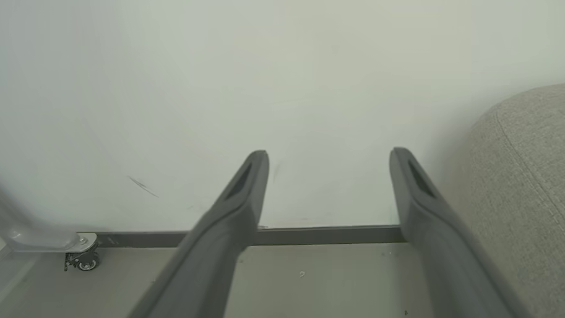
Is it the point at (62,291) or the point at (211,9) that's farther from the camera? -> The point at (62,291).
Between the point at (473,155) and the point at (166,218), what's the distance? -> 556mm.
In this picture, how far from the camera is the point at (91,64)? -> 433mm.
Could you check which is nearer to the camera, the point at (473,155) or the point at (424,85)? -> The point at (473,155).
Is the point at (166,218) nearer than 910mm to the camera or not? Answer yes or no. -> Yes.
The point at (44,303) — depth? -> 643mm.
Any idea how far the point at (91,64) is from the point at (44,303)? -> 512mm.
